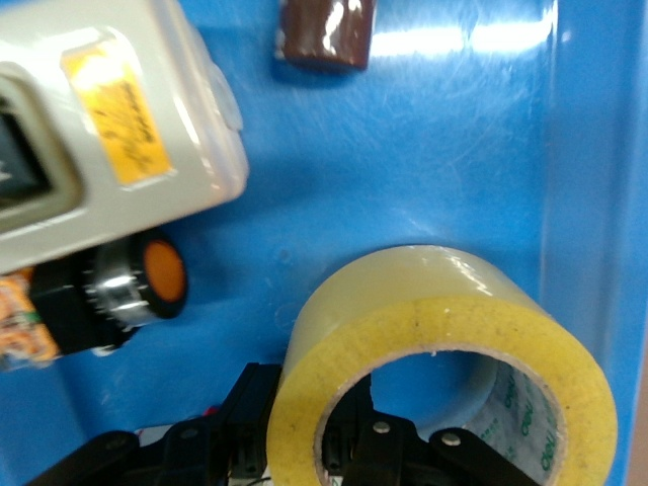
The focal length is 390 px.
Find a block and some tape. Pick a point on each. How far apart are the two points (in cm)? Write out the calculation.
Block: at (324, 30), depth ≈ 11.1 cm
Tape: at (446, 335), depth ≈ 10.4 cm
Difference across the image ≈ 9.1 cm
Depth difference = 11.1 - 10.4 = 0.7 cm
Distance = √(difference across the image² + depth difference²) = √(9.1² + 0.7²) = 9.1 cm
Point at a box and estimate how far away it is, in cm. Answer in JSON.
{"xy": [92, 133], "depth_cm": 9.4}
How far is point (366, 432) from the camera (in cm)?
9.8
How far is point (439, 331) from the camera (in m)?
0.104
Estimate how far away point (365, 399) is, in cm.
12.2
